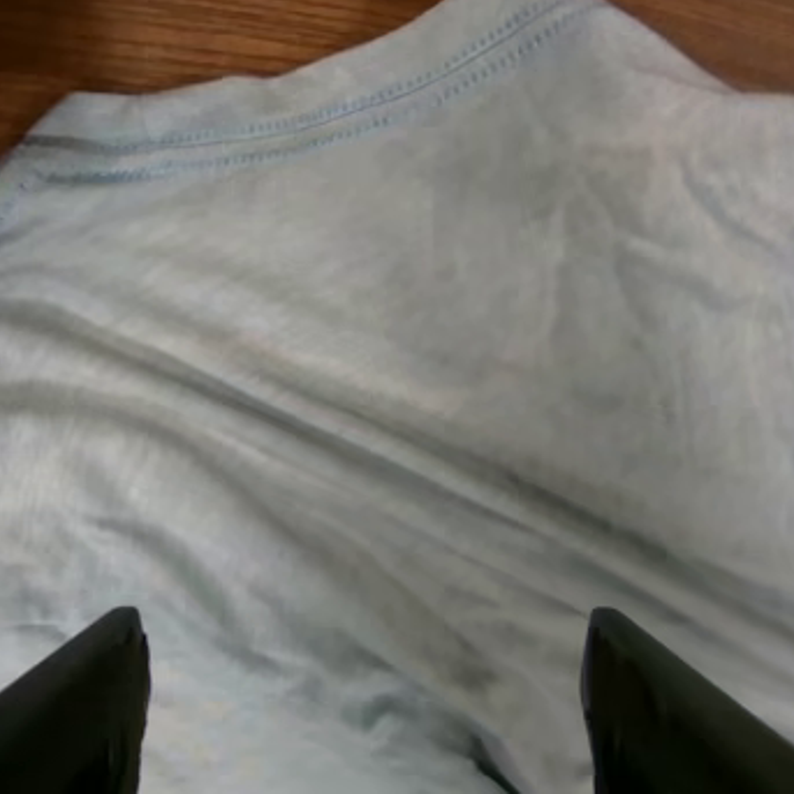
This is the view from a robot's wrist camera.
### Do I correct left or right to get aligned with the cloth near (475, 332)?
Right.

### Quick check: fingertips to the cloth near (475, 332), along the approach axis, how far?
Approximately 13.4 centimetres.

